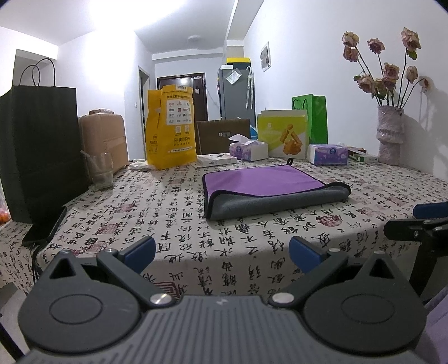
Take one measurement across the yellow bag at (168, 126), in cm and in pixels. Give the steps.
Physical size ≈ 19.1 cm
Opposite edges: (145, 128), (194, 125)
Size in the image = √((194 - 145)² + (128 - 125)²) = 49 px
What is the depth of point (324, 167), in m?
0.651
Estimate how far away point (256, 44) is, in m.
2.612
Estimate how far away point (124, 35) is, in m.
2.341
